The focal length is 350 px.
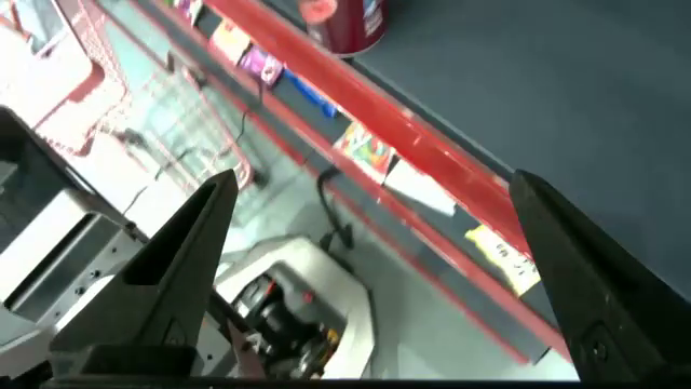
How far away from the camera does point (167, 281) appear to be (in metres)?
0.077

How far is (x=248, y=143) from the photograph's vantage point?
1402 millimetres

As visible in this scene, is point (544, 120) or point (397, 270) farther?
point (397, 270)

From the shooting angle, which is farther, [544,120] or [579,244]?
[544,120]

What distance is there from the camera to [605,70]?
244 millimetres

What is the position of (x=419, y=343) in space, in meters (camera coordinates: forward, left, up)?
(1.093, -0.234, -0.456)

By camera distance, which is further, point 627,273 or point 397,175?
point 397,175

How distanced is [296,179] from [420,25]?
3.587ft

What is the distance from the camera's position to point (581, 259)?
3.32 inches

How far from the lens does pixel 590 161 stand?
0.229m

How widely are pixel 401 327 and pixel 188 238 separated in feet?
3.714

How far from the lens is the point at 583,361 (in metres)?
0.085

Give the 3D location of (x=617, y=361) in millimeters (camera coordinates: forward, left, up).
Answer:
(73, -56, -34)

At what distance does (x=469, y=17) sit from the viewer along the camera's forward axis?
0.274 m

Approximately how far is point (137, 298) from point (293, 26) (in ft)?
0.948

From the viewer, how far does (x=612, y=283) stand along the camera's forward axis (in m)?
0.079

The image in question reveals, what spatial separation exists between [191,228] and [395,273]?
3.696 ft
